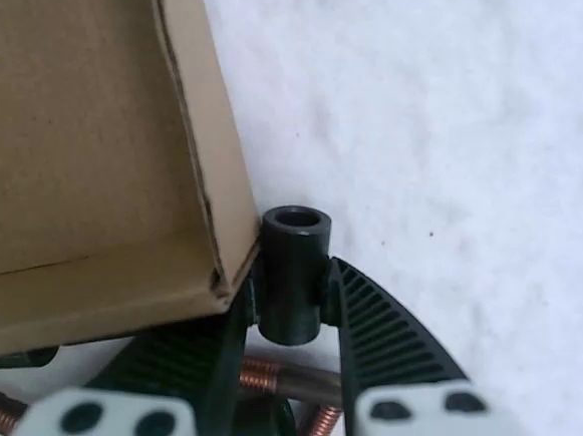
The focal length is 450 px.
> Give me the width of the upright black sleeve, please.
Probably around 0.019 m.
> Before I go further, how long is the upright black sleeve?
I'd guess 0.038 m.
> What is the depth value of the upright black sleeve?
About 0.113 m.
